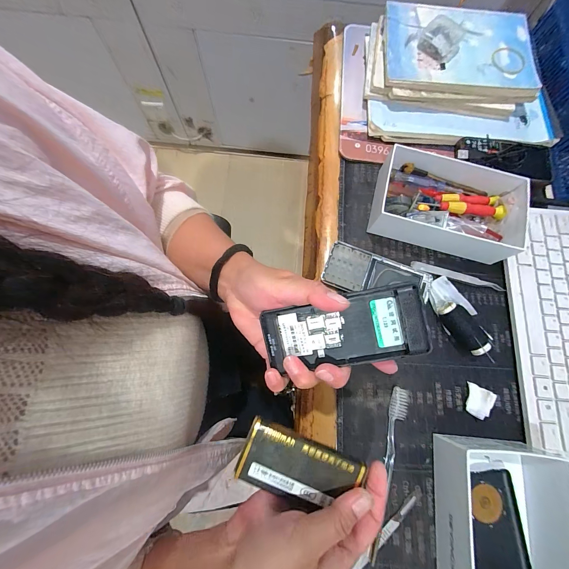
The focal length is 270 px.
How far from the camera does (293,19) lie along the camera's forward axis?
746 millimetres

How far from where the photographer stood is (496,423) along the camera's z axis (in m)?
0.303

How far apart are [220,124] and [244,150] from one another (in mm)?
154

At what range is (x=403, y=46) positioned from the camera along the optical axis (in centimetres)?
36.7

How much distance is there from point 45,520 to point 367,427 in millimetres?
271

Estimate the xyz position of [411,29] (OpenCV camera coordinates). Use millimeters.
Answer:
(175, -351, 372)

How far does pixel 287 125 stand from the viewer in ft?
3.571

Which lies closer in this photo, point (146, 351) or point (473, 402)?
point (146, 351)

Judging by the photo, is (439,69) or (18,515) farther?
(439,69)

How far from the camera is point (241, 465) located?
0.710 ft

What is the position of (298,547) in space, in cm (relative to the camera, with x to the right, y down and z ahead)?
(1.0, 18.0, 18.5)

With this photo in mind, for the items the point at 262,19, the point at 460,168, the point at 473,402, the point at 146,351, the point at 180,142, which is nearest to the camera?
the point at 146,351

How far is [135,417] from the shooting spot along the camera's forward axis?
0.685 ft

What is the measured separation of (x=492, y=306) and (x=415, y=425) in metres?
0.177

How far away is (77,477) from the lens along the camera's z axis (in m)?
0.170

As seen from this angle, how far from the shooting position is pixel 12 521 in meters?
0.141

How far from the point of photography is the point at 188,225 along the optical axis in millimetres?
299

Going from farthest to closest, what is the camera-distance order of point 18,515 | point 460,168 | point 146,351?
1. point 460,168
2. point 146,351
3. point 18,515

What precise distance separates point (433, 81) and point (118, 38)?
3.205 ft

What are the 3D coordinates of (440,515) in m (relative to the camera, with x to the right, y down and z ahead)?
(0.160, 0.237, 0.276)

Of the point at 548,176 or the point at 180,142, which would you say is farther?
the point at 180,142

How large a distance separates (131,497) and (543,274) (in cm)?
48.4

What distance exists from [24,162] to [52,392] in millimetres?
139
